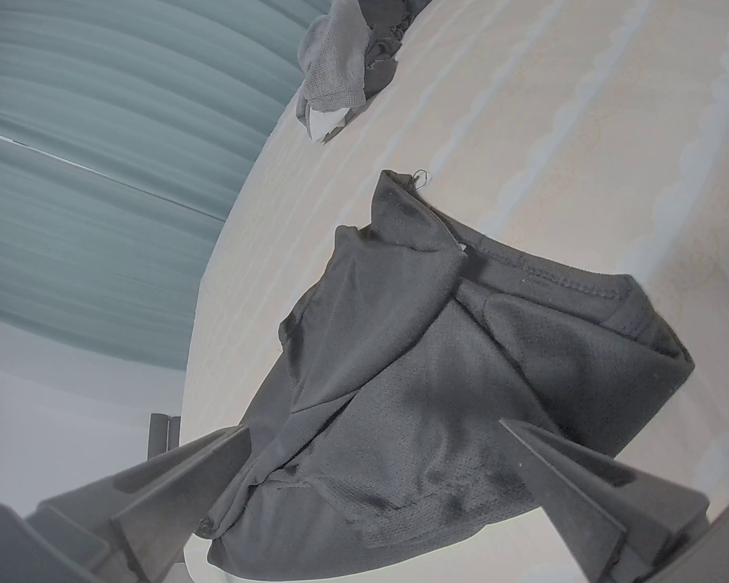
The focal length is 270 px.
1. Depth estimate for point (x=126, y=242), please. Report lengths in cm. Leave out the unit.
139.4
2. By how much does the camera's distance to point (x=193, y=229) exceed its distance to point (x=526, y=289), in cm? Leave out the unit.
140.9
3. From the camera's point of view, which is nearer: point (x=126, y=296) or point (x=423, y=528)?
point (x=423, y=528)
